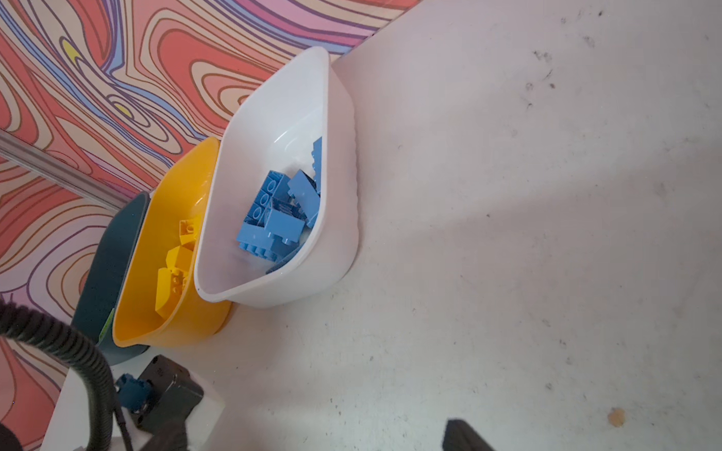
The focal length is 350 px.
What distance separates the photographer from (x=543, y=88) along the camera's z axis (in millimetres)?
269

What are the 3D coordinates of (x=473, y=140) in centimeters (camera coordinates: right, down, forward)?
(8.3, -5.9, 28.3)

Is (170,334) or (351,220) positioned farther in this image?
(170,334)

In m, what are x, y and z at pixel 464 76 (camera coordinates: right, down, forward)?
(0.084, -0.118, 0.317)

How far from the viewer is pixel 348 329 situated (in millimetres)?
270

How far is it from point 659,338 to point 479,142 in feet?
0.506

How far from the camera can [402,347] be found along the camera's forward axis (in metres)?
0.241

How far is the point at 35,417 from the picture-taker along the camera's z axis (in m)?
0.553

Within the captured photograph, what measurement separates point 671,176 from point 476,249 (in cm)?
9.9

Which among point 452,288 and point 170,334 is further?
point 170,334

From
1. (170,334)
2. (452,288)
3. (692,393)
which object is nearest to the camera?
(692,393)

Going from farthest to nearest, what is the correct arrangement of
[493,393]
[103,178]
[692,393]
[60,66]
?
[103,178], [60,66], [493,393], [692,393]

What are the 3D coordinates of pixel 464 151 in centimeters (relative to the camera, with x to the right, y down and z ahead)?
(7.6, -5.2, 28.4)

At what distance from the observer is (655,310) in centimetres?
18.4

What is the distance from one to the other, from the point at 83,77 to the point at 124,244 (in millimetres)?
268

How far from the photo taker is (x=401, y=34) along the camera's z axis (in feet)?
1.300

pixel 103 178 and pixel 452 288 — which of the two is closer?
pixel 452 288

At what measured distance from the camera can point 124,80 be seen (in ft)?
1.717

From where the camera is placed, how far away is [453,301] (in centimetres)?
23.6

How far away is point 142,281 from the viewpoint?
41.9 cm

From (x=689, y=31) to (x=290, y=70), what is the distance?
1.014 ft

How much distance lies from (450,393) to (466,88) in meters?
0.225

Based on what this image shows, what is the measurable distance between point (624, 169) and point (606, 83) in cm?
6.1
